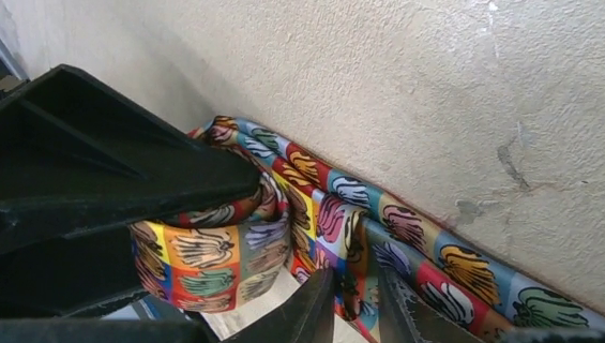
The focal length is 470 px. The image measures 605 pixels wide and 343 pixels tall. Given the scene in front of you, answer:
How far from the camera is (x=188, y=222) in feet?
0.538

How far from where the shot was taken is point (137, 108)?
0.576 feet

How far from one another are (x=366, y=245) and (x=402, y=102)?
1.89 inches

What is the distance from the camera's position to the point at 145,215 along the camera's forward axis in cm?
15.8

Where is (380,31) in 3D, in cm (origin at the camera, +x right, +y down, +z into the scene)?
(2.0, -3.6, 11.7)

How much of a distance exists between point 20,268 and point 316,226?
0.352 feet

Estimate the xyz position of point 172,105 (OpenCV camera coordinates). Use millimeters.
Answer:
(-63, -33, 239)

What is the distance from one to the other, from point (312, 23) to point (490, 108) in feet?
0.200

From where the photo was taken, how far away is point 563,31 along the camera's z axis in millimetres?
82

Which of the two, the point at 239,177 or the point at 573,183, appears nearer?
the point at 573,183

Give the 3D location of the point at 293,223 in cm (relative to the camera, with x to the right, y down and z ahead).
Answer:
(-0.3, 1.9, 17.3)

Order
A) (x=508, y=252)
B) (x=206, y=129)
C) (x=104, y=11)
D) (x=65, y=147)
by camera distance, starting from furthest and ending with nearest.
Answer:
(x=104, y=11), (x=206, y=129), (x=65, y=147), (x=508, y=252)

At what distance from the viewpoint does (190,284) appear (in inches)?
6.66

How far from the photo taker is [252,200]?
17.5cm

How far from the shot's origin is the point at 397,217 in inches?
5.31

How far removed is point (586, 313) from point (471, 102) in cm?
5.5

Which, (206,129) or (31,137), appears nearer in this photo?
(31,137)

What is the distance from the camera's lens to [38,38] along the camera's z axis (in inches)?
15.64

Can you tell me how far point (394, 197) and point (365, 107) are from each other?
2.8 centimetres

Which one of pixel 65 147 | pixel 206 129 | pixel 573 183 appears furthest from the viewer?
pixel 206 129

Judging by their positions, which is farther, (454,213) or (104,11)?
(104,11)

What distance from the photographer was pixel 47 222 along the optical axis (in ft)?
0.478

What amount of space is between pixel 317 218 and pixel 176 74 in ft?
0.355
